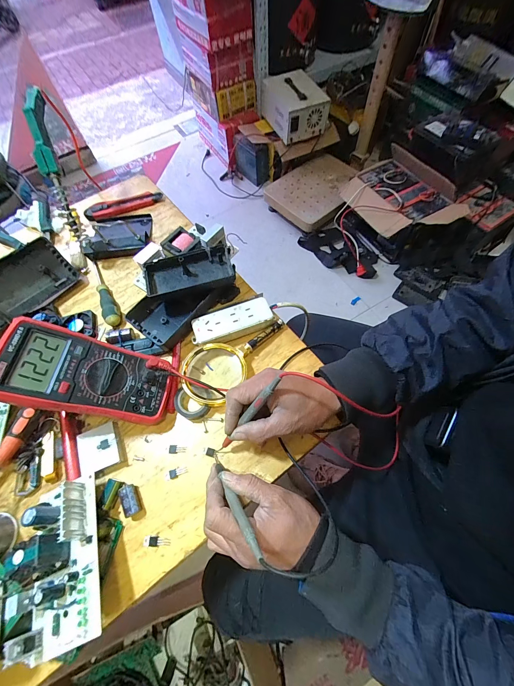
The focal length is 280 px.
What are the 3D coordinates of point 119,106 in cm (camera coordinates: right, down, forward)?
(-102.6, -177.2, 209.2)

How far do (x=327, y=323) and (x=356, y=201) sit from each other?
2.219ft

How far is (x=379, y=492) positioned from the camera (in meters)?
0.438

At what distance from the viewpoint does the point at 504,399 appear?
0.930 ft

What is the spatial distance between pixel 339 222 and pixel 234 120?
0.671 meters

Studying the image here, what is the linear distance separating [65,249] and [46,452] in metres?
0.364

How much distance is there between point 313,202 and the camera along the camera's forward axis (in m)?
1.199

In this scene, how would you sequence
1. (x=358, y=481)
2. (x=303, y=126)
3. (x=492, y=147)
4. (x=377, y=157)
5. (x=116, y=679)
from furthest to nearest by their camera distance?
(x=377, y=157) > (x=303, y=126) > (x=492, y=147) > (x=116, y=679) > (x=358, y=481)

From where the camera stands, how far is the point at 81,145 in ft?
4.590

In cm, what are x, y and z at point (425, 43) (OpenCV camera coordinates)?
(76.8, -136.5, 127.6)

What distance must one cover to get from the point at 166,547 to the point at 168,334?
266mm

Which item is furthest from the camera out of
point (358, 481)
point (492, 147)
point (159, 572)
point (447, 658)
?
point (492, 147)

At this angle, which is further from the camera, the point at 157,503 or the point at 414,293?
the point at 414,293

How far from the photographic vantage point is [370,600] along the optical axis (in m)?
0.254

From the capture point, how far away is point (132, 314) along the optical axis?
438 millimetres

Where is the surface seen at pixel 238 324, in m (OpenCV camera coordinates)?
(-0.028, -0.027, 0.410)

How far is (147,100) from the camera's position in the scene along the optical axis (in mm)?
2073

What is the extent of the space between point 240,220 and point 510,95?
42.47 inches

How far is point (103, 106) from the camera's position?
208.2cm

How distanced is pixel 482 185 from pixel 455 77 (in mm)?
401

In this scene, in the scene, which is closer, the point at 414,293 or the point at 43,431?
the point at 43,431

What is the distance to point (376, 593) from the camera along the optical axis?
0.257 meters
